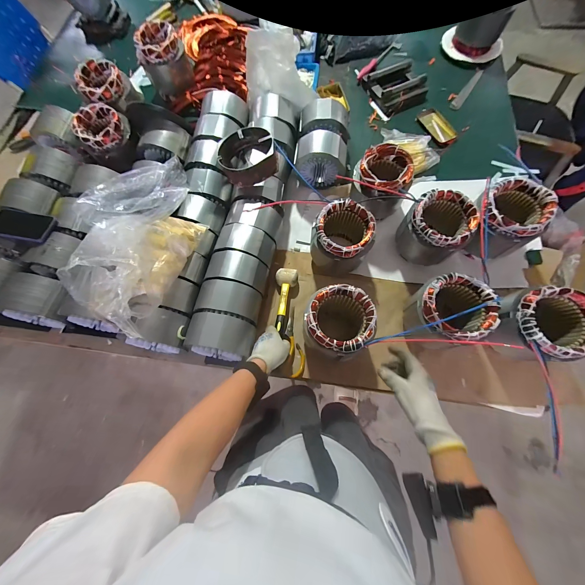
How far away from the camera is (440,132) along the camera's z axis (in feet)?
2.661

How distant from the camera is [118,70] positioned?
0.752m

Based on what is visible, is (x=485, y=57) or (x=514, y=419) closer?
(x=485, y=57)

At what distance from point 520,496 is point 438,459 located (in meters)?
1.498

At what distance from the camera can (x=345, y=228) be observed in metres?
0.709

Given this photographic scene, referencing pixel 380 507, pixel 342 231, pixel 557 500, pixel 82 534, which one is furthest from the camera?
pixel 557 500

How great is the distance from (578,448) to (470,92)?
76.53 inches

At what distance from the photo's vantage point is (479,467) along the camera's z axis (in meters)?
1.330

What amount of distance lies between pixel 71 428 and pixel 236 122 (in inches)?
80.60

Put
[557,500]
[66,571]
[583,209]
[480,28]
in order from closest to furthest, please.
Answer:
[66,571] → [480,28] → [557,500] → [583,209]

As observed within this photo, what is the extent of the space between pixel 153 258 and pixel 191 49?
1.006 m

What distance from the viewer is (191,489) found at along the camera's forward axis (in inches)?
11.52

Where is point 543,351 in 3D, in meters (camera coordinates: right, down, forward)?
(0.489, 0.116, 0.481)

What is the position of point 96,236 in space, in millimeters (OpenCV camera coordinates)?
(-360, -103, 454)

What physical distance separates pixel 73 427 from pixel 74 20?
2.135 meters

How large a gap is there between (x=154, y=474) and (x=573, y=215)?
2.134 metres

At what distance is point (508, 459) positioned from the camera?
124.8 centimetres

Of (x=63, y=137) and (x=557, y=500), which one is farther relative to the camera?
(x=557, y=500)

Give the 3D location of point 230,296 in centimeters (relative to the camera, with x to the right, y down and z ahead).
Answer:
(-14.8, 0.9, 58.3)

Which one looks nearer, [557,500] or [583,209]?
[557,500]

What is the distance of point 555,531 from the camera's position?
118.6 centimetres

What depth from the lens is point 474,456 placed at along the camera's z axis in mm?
1342

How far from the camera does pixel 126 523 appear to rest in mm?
212
